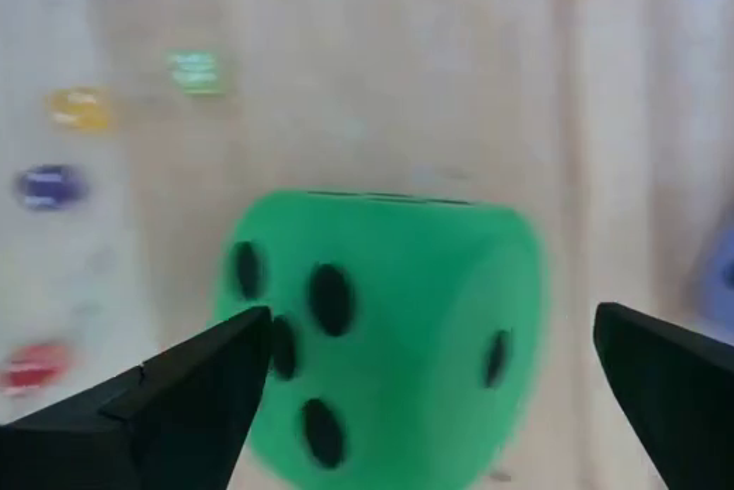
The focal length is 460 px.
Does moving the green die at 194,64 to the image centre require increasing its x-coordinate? Yes
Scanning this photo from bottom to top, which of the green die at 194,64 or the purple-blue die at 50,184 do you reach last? The green die
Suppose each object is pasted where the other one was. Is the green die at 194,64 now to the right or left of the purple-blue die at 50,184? Left
